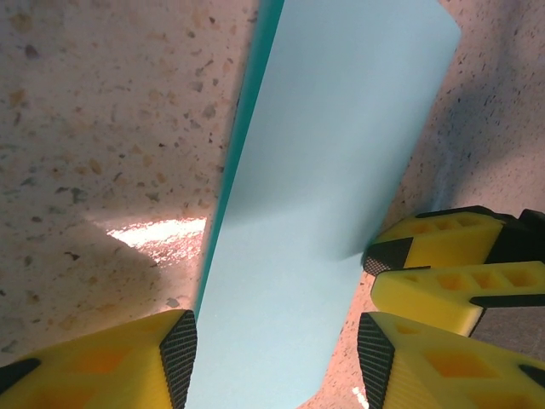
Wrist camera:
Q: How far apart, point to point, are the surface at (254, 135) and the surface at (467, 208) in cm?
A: 13.6 cm
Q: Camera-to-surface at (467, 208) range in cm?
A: 17.5 cm
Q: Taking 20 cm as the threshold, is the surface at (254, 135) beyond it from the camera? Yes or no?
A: no
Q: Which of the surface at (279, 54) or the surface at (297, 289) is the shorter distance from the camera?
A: the surface at (279, 54)
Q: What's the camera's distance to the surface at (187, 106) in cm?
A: 8.1 cm
